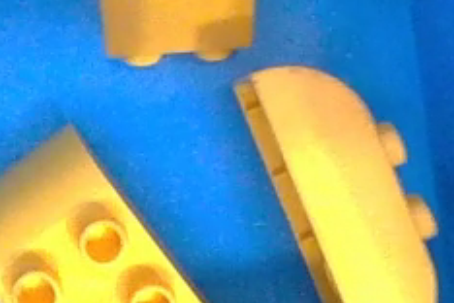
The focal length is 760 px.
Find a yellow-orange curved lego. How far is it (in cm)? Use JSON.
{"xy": [330, 162], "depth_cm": 14.5}
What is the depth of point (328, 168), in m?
0.145
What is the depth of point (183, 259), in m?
0.172
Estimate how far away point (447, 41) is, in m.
0.165
